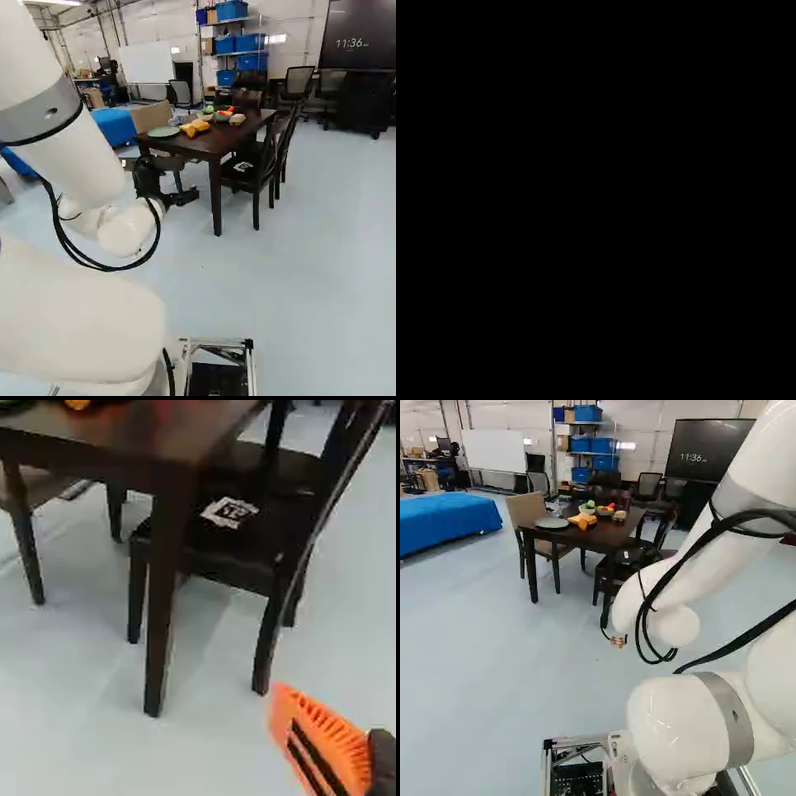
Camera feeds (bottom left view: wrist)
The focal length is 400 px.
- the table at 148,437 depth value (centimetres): 70
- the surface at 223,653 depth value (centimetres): 133
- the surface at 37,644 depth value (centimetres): 122
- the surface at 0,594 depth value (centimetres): 137
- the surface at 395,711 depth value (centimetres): 122
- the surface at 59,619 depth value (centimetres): 133
